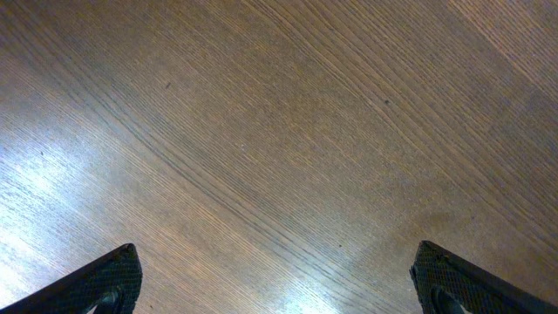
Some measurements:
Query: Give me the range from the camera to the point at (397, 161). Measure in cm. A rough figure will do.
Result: 26 centimeters.
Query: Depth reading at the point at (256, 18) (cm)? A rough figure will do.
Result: 24 centimeters.
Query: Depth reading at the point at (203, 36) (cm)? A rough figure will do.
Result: 25 centimeters.
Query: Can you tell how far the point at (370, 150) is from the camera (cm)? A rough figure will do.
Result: 26 centimeters.
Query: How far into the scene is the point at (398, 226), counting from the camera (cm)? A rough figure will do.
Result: 28 centimeters.
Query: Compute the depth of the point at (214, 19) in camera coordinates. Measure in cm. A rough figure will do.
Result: 24 centimeters.
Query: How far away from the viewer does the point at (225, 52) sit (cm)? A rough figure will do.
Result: 25 centimeters.
